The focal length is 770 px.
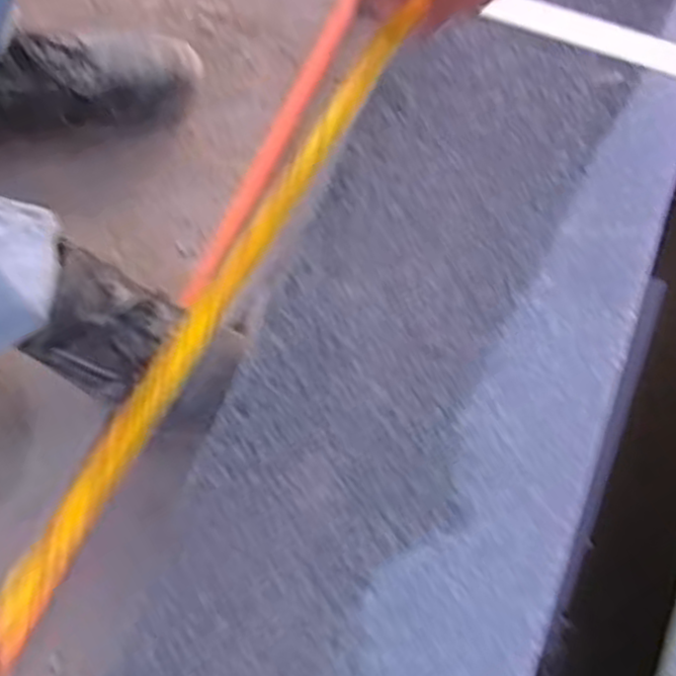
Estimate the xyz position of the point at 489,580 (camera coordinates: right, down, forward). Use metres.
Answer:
(0.089, 0.137, 0.454)

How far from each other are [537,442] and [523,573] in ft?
0.242

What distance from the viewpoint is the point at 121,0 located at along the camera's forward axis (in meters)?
0.912

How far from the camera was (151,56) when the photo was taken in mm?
804

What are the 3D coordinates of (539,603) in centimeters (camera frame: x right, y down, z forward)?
(11.7, 15.0, 44.7)

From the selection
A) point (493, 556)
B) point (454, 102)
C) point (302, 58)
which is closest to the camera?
point (493, 556)

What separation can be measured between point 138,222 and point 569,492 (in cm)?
55.6

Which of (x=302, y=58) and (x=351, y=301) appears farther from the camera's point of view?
(x=302, y=58)

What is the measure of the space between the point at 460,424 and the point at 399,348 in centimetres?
6.1

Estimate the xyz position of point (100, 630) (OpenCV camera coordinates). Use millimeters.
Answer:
(-191, 241, 732)

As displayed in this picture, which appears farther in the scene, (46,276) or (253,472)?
(46,276)

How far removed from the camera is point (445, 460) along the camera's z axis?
1.549 feet

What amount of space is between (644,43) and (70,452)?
0.623 m

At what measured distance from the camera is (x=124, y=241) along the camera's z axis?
0.837m

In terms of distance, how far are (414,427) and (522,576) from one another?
105 millimetres

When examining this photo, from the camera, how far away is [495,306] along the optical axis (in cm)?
48.4

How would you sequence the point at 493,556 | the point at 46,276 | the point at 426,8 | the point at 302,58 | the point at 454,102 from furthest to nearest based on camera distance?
1. the point at 302,58
2. the point at 46,276
3. the point at 454,102
4. the point at 493,556
5. the point at 426,8

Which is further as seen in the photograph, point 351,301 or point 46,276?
point 46,276

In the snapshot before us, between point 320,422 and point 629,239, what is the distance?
0.758ft

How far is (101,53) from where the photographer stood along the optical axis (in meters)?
0.811

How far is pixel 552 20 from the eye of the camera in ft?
1.691

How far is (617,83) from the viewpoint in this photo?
0.501 meters

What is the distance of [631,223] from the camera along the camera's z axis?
0.484 m
